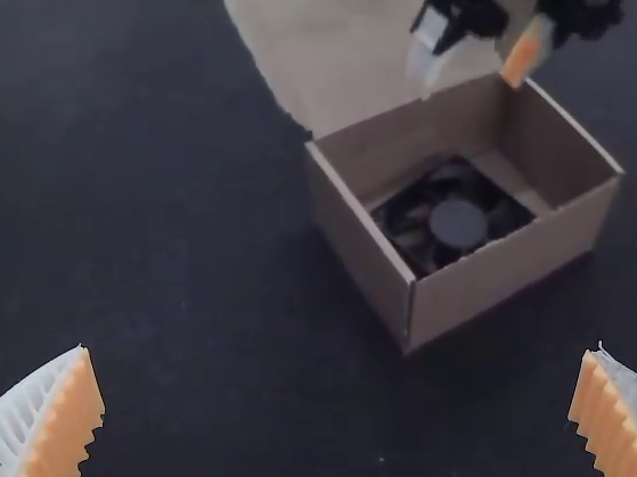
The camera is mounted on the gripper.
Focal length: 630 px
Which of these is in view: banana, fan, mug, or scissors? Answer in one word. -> Fan
What's the as-the-crow-flies distance from point [205, 31] to the cardboard box @ [483, 277]? No need to be exact. Tell me briefly. -> Straight-line distance, point [205, 31] to the cardboard box @ [483, 277]: 17 inches.
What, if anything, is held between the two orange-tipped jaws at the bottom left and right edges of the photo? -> Nothing
Need to know the nearer one: point [205, 31] or point [184, 378]. Answer in a sentence. -> In the depth comparison of point [205, 31] and point [184, 378], the closer one is point [184, 378].
Tell me if point [65, 13] is beyond 20 inches from the camera. -> yes
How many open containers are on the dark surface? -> There is one open container.
Please tell me the depth of the cardboard box @ [483, 277] as seen from the camera. No need to be exact. Answer in a sentence. -> Seen from the camera, the cardboard box @ [483, 277] lies at a depth of 15 inches.
